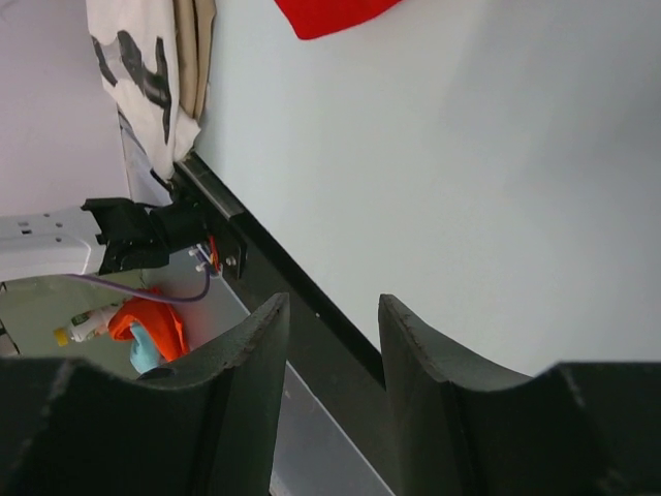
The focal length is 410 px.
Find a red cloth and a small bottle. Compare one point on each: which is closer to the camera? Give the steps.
Red cloth: at (338, 16), depth ~ 23.5 cm
Small bottle: at (86, 326), depth ~ 86.7 cm
Compare the depths: 23.5 < 86.7
Closer: red cloth
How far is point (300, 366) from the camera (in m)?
0.466
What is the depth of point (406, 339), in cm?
10.1
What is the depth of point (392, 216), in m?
0.283
